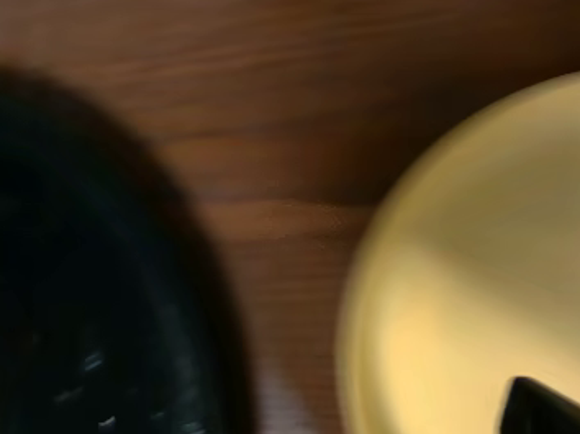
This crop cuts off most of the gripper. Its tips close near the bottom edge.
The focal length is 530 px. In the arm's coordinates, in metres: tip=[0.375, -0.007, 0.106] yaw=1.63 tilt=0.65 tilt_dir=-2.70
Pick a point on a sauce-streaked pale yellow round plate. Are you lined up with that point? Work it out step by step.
Sauce-streaked pale yellow round plate: at (561, 261)
Spot straight below the gripper: (323, 368)
Error right in the picture ≈ 0.084 m
Error up in the picture ≈ 0.039 m
Picture right, in the arm's axes = (cos(yaw), sin(yaw)) = (cos(1.63), sin(1.63)) = (-0.059, 0.998)
Picture up, in the arm's axes = (-sin(yaw), cos(yaw)) = (-0.998, -0.059)
Move = error right * picture right + error up * picture up = 0.084 * (-0.059, 0.998) + 0.039 * (-0.998, -0.059) = (-0.044, 0.082) m
New position = tip + move = (0.375, -0.007) + (-0.044, 0.082) = (0.331, 0.075) m
Length of the move = sqrt((-0.044)^2 + 0.082^2) = 0.093 m
Lined up (within 0.02 m)? 0.093 >= 0.02, so no
